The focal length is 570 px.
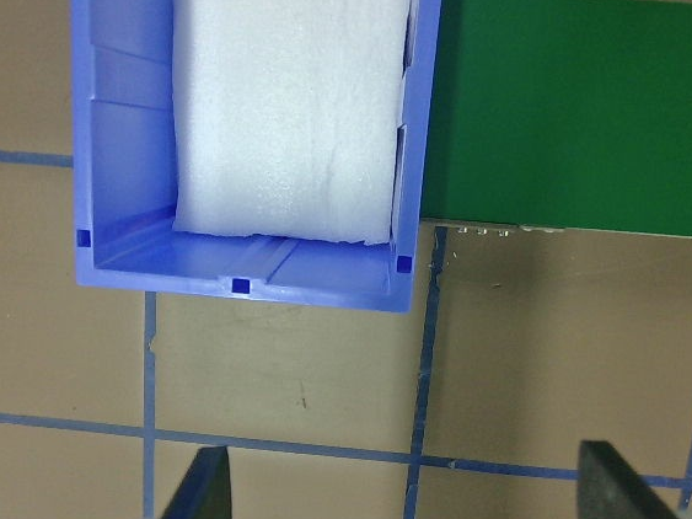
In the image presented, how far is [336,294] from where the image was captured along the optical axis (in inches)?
13.25

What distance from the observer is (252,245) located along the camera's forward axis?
1.382 ft

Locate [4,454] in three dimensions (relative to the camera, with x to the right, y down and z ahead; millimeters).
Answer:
(-317, 181, 533)

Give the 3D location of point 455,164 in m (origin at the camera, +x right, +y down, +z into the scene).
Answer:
(0.073, -0.064, 0.379)

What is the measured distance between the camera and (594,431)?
0.49 metres

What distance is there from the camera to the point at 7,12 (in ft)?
1.47

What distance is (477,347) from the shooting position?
18.96 inches

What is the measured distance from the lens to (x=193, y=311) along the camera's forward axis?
0.49 m

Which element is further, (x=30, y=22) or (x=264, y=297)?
(x=30, y=22)

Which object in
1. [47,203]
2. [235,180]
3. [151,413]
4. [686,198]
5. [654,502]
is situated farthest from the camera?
[151,413]

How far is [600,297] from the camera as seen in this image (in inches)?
18.34

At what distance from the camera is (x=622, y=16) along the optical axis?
0.35m

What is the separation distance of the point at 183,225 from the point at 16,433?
27.1cm

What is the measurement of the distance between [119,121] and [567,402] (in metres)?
0.41

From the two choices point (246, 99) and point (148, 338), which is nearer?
point (246, 99)

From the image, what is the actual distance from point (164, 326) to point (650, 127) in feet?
1.33

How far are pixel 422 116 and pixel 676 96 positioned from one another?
0.18 metres

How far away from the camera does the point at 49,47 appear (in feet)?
1.48

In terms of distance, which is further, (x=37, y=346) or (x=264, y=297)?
(x=37, y=346)

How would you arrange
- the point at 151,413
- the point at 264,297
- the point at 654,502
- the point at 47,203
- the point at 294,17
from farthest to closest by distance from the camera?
1. the point at 151,413
2. the point at 47,203
3. the point at 294,17
4. the point at 264,297
5. the point at 654,502

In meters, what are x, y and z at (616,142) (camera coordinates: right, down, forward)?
(0.178, -0.077, 0.371)

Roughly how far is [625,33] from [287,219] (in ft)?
0.86

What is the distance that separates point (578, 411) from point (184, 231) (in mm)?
361
